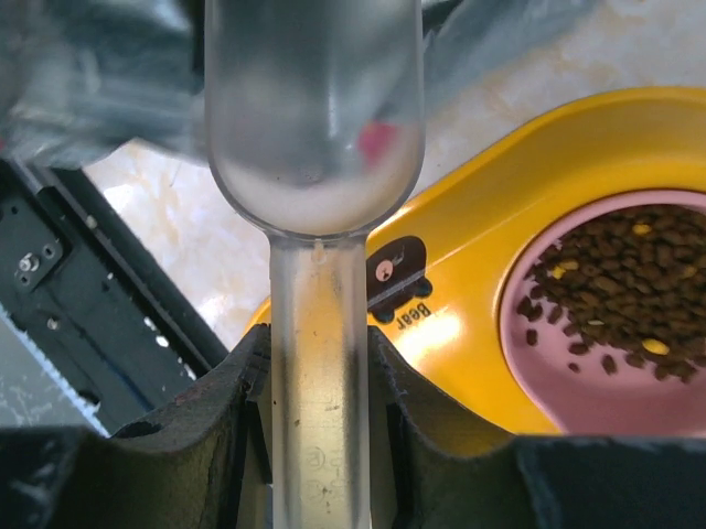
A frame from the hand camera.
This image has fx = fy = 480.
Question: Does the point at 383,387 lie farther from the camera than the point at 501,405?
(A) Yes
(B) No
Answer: (B) No

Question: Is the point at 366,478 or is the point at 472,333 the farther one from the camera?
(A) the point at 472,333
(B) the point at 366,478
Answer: (A) the point at 472,333

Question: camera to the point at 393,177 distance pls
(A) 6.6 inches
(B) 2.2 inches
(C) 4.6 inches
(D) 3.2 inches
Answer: (C) 4.6 inches

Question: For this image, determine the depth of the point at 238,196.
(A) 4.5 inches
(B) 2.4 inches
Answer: (A) 4.5 inches

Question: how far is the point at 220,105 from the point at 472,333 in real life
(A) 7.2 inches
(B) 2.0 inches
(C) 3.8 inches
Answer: (A) 7.2 inches

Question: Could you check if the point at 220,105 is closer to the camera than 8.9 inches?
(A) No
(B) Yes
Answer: (B) Yes

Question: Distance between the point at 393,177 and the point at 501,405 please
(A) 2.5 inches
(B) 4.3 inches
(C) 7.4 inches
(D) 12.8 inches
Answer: (C) 7.4 inches

